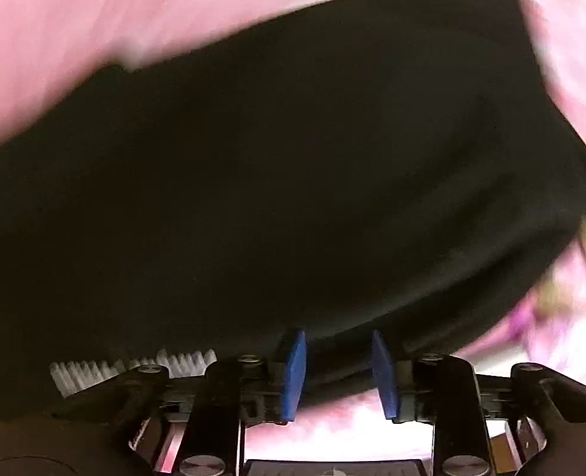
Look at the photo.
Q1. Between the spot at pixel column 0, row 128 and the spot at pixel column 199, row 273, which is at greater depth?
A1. the spot at pixel column 0, row 128

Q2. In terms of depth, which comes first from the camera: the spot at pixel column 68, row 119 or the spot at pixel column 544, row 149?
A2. the spot at pixel column 544, row 149

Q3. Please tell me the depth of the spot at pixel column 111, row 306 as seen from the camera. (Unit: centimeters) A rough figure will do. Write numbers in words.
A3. twenty-three centimetres

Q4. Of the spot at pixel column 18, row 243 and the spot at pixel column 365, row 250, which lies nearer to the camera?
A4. the spot at pixel column 365, row 250

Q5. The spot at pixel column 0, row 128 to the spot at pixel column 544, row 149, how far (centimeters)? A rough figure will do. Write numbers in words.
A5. forty-six centimetres

